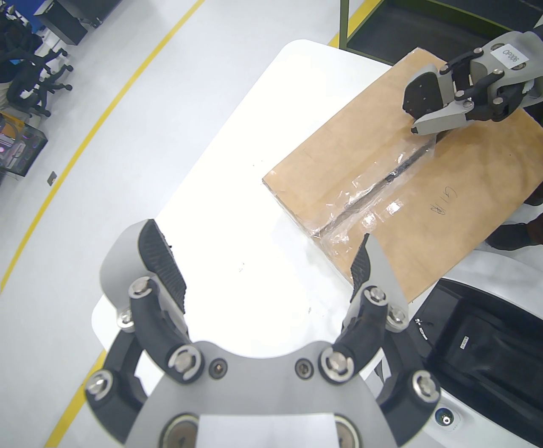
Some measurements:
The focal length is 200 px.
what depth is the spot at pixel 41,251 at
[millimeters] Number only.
1574
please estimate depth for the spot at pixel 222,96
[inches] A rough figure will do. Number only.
54
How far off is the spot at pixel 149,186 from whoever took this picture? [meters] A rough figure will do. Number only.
1.39
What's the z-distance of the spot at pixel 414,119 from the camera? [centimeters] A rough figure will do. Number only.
26
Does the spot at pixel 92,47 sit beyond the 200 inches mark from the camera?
no
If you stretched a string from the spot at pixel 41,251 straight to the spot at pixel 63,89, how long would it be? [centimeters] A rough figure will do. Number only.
180
